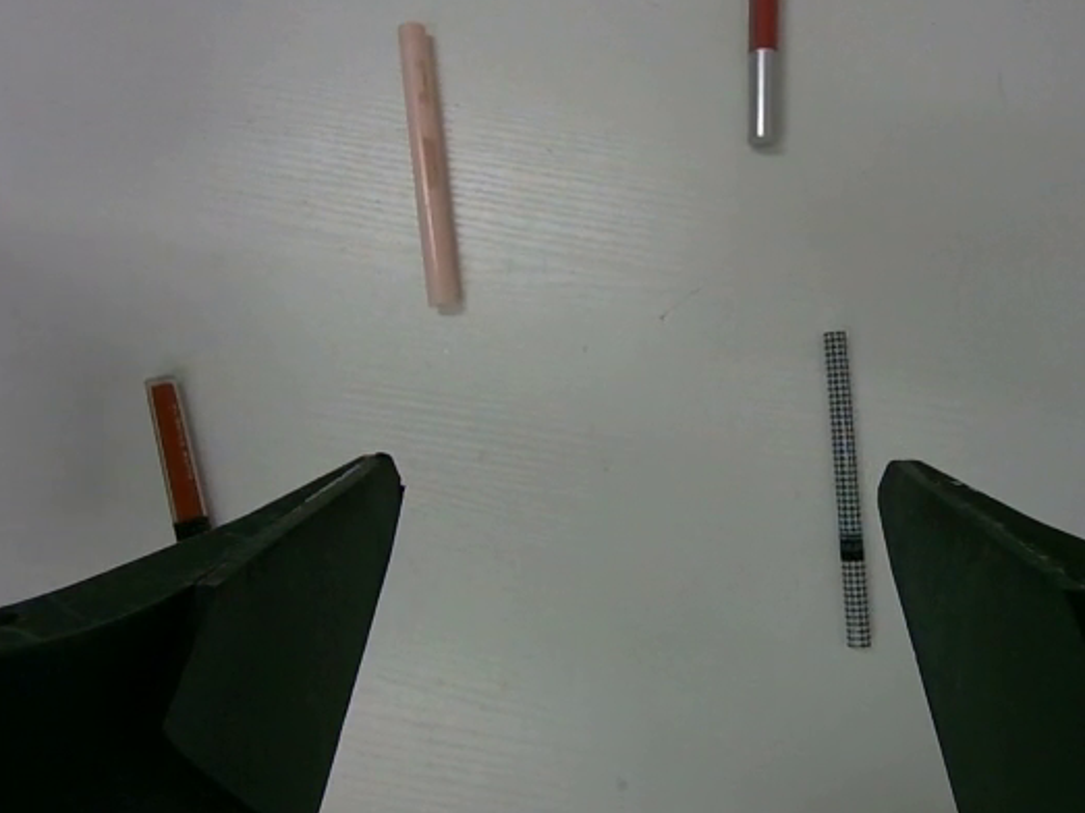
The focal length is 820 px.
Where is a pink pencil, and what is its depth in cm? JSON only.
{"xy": [430, 164], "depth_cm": 35.8}
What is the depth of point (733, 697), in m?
0.332
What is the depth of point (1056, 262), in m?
0.337
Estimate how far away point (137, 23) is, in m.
0.387
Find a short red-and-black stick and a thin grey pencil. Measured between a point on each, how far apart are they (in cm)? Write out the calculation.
Short red-and-black stick: at (179, 459), depth ≈ 35.6 cm
Thin grey pencil: at (845, 490), depth ≈ 33.3 cm
Gap in the image plane ≈ 28.6 cm
Depth gap = 35.6 - 33.3 = 2.3 cm
Straight-line distance = sqrt(gap in the image plane^2 + depth gap^2) = sqrt(28.6^2 + 2.3^2) = 28.7 cm
